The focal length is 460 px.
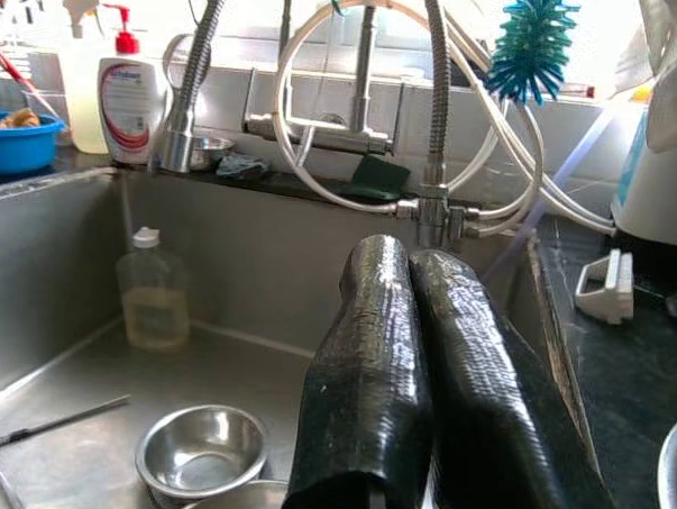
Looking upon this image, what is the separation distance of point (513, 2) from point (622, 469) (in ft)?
1.022

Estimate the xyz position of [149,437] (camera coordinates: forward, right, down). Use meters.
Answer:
(0.439, -0.183, 0.177)

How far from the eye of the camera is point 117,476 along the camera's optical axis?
16.94 inches

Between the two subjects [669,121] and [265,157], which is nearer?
[669,121]

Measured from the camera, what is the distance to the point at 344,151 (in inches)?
20.29

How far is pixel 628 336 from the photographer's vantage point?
276 mm

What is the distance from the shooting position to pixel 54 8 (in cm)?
63.7

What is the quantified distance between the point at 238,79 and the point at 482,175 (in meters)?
0.327

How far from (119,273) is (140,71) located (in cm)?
25.4

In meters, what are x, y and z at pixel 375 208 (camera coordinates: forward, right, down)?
(0.496, 0.041, -0.051)

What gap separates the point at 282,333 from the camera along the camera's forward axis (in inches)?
24.04

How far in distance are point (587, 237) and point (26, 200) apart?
0.588m

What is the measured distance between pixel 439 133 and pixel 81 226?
17.91 inches

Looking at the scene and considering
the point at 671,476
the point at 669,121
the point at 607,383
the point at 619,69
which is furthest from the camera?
the point at 619,69

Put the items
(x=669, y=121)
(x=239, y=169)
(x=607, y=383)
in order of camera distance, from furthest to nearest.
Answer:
(x=239, y=169)
(x=669, y=121)
(x=607, y=383)

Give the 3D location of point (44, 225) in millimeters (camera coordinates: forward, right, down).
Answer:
(515, -335, -33)

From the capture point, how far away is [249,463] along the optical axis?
1.423ft

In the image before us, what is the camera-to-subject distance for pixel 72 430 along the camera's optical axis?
0.476m

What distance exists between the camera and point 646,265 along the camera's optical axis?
0.374 m

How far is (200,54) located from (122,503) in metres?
0.396

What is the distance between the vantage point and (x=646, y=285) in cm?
34.4

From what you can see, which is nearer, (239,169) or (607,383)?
(607,383)

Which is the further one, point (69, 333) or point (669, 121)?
point (69, 333)
